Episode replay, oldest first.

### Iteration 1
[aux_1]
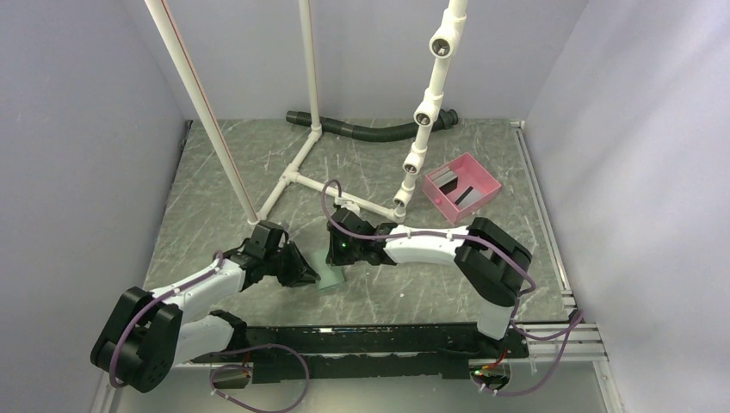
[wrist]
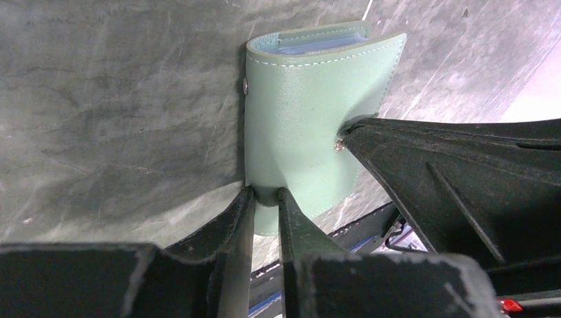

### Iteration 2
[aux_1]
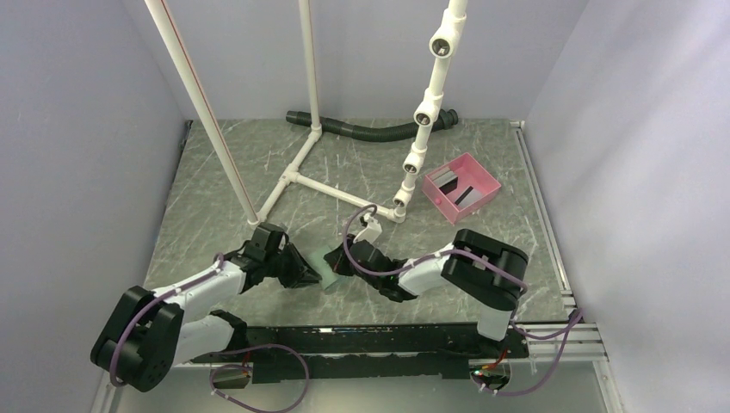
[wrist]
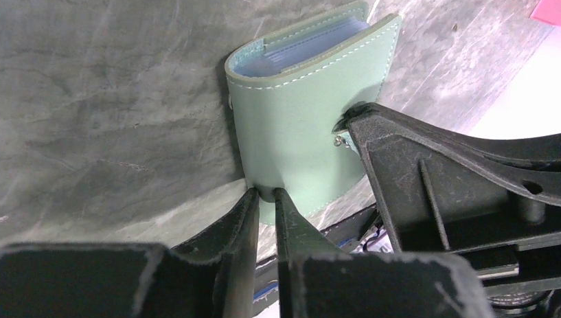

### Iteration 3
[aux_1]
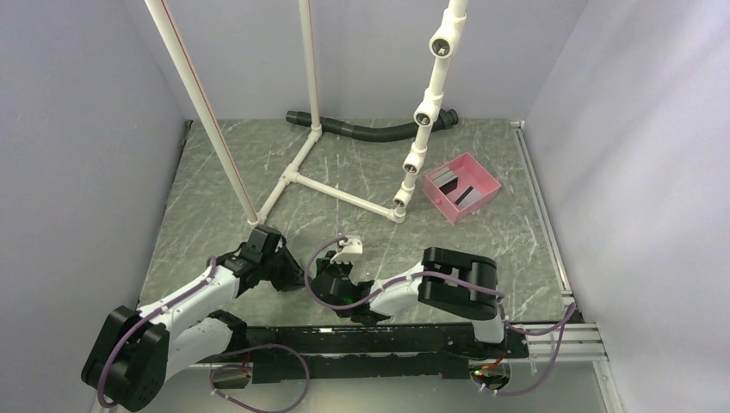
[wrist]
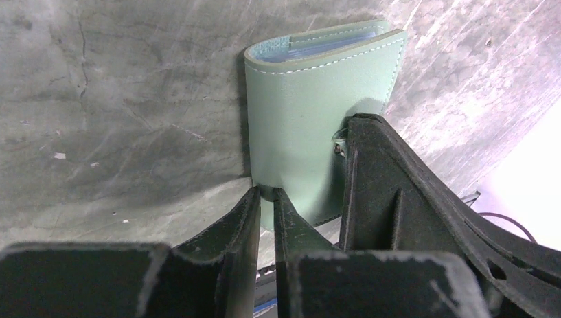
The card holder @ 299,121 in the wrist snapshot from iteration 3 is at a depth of 12.1 centimetres.
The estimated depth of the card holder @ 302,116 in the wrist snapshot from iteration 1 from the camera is 12.0 centimetres.
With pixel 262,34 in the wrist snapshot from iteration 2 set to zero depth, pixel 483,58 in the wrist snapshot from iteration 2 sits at 22.2 centimetres.
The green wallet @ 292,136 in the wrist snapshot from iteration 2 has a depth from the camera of 12.4 centimetres.
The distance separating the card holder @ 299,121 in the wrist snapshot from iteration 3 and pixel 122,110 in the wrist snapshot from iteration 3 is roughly 6.5 centimetres.
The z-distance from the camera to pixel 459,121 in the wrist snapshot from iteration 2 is 47.4 centimetres.
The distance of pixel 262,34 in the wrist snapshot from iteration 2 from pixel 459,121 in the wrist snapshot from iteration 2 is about 46.9 centimetres.
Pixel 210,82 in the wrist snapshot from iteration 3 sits 11.5 centimetres from the camera.
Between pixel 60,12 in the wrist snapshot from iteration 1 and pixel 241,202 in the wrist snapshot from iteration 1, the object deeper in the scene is pixel 241,202 in the wrist snapshot from iteration 1.
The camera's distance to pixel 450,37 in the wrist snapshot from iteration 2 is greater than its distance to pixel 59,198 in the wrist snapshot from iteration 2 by 13.3 centimetres.
